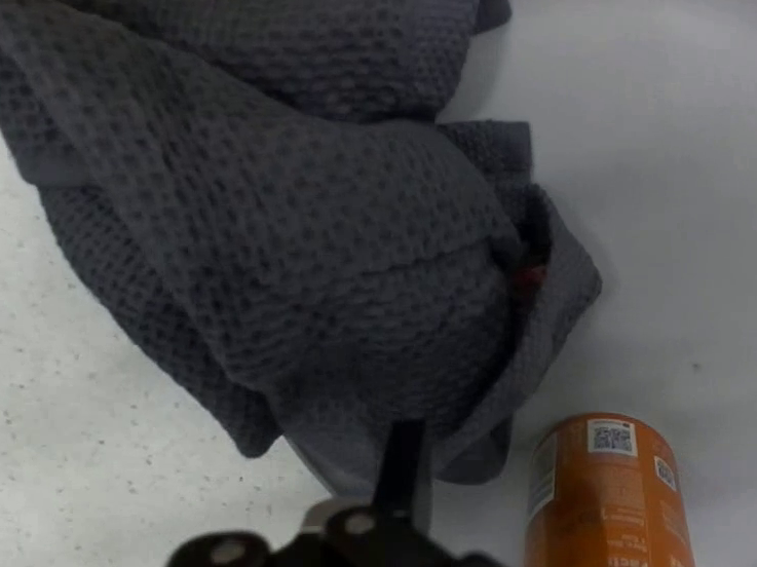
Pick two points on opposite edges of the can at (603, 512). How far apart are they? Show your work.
Actual size ≈ 5.3 cm
Edges: (529, 521), (683, 504)
Size in pixels = √((683 - 529)² + (521 - 504)²) = 155 px
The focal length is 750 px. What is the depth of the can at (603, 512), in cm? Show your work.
Distance from the camera = focal length × actual size / size in pixels = 750 × 5.3 / 155 = 25.6 cm
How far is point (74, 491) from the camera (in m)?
0.342
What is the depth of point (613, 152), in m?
0.249
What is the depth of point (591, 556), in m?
0.224
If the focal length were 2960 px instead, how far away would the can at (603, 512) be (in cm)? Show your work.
Distance from the camera = focal length × actual size / size in pixels = 2960 × 5.3 / 155 = 101.2 cm
